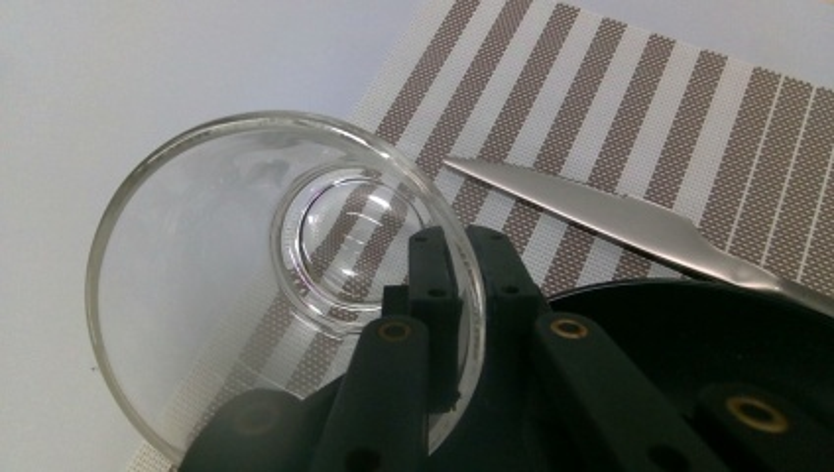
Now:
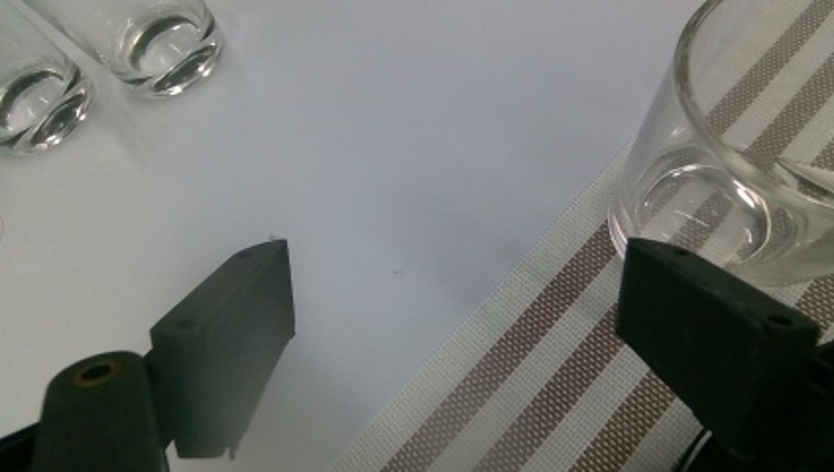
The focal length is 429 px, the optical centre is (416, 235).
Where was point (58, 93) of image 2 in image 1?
out of view
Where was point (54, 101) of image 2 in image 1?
out of view
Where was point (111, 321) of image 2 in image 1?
out of view
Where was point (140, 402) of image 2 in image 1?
on the gripper
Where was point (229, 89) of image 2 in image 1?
out of view
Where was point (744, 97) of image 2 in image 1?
[416, 99]
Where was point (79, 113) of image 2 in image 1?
out of view
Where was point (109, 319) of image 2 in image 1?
out of view
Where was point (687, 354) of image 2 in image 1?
on the gripper
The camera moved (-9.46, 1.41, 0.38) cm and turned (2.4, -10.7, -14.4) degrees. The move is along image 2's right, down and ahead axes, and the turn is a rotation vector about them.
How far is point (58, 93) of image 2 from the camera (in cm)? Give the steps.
In image 1: out of view, so can't triangulate
Depth by eye ≈ 25.1 cm
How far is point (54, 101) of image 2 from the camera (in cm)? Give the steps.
In image 1: out of view, so can't triangulate
Depth by eye ≈ 25.0 cm
